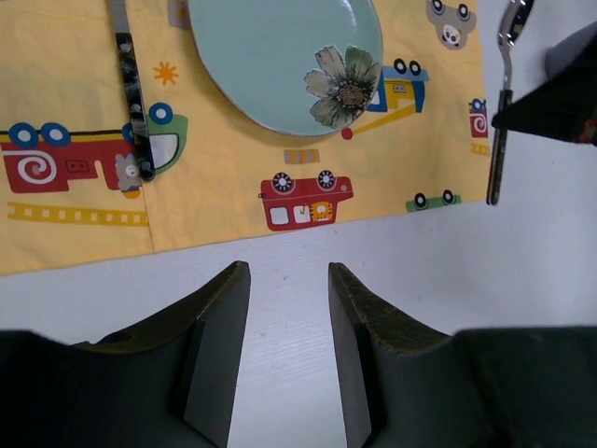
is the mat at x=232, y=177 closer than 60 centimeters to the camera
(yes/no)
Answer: yes
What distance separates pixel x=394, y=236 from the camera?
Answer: In camera coordinates, pixel x=394, y=236 has a depth of 41.2 centimeters.
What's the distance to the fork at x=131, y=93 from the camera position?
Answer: The z-distance from the camera to the fork at x=131, y=93 is 28.5 centimeters.
